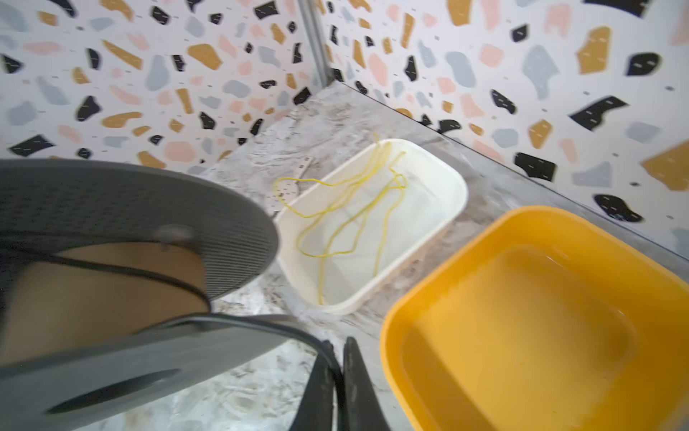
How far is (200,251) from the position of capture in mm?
161

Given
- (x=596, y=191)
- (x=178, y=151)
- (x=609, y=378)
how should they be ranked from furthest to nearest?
(x=178, y=151)
(x=596, y=191)
(x=609, y=378)

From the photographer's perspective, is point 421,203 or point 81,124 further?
point 81,124

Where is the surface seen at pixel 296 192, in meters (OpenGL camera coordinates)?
(-0.076, 0.035, -0.443)

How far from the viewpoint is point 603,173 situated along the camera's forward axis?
0.972 ft

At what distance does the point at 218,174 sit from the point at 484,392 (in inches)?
22.24

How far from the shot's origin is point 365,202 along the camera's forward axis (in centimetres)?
39.2

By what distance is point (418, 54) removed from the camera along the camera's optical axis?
40.9 centimetres

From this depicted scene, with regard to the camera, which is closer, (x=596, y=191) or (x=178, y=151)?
(x=596, y=191)

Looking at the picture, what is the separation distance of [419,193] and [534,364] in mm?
227

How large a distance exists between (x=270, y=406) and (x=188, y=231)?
0.782ft

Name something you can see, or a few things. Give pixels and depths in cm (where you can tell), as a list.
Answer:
- yellow tub [522, 328]: 25.7 cm
- white tub [424, 208]: 36.0 cm
- thin yellow cord [367, 170]

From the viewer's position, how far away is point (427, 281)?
24.4cm

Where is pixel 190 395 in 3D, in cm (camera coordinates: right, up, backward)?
(-18.6, -21.4, -30.3)

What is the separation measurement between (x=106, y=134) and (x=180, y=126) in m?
0.13

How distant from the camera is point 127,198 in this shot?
0.11 m

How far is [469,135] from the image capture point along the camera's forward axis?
41.9 cm

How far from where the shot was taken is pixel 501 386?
0.774 ft
